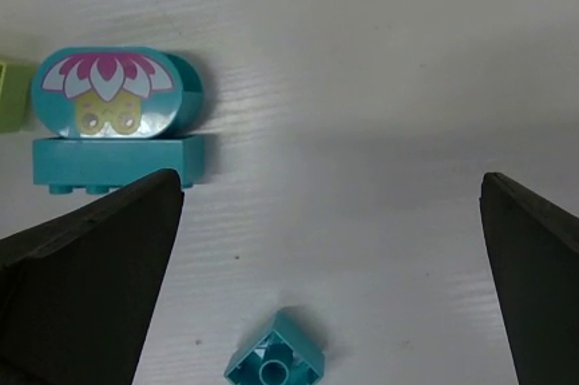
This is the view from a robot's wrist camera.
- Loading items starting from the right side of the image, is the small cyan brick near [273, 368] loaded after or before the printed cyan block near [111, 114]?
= before
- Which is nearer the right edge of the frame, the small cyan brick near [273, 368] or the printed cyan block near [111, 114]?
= the small cyan brick
